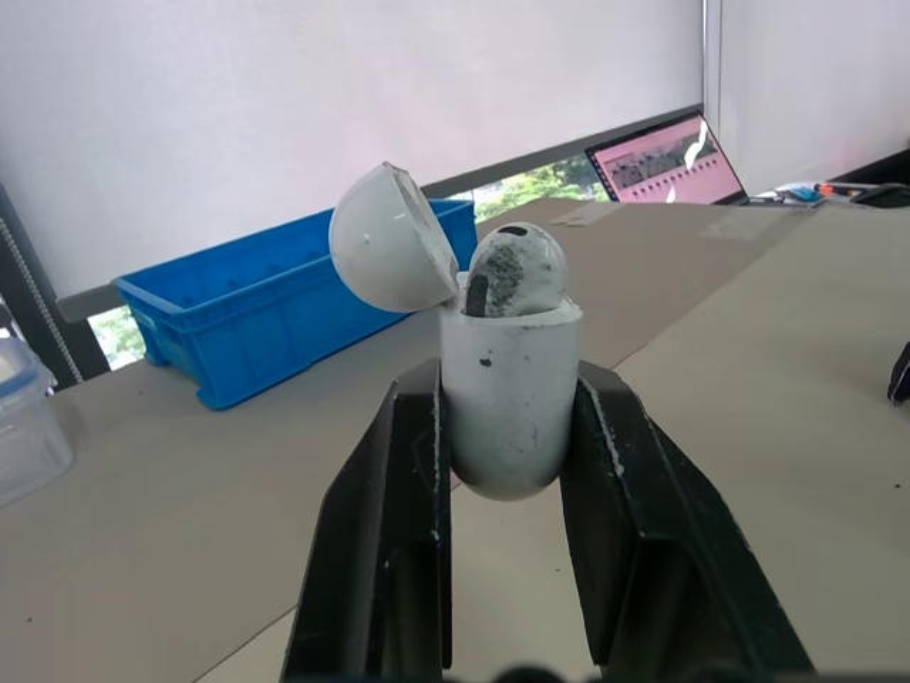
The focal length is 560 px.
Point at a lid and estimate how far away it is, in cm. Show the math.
Pixel: (393, 256)
Edges: (355, 184), (420, 309)
Apparent span = √((420 - 355)² + (309 - 184)²) = 141 px
Actual span ≈ 2.0 cm
Depth = focal length · actual span / apparent span = 560 · 2.0 / 141 = 7.9 cm
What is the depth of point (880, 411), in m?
0.280
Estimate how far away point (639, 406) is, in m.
0.076
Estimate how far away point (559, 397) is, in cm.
7.6
